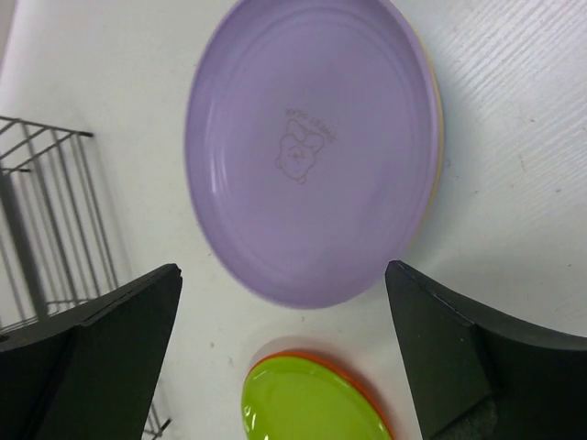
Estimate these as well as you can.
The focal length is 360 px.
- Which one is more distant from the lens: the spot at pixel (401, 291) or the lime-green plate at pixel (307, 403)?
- The lime-green plate at pixel (307, 403)
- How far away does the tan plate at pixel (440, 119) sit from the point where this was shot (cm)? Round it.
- 20 centimeters
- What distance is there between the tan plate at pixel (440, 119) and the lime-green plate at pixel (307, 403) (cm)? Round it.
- 24 centimeters
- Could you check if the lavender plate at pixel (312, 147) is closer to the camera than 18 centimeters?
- No
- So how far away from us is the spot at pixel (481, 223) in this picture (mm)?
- 215 millimeters
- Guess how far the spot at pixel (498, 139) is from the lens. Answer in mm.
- 202 millimeters
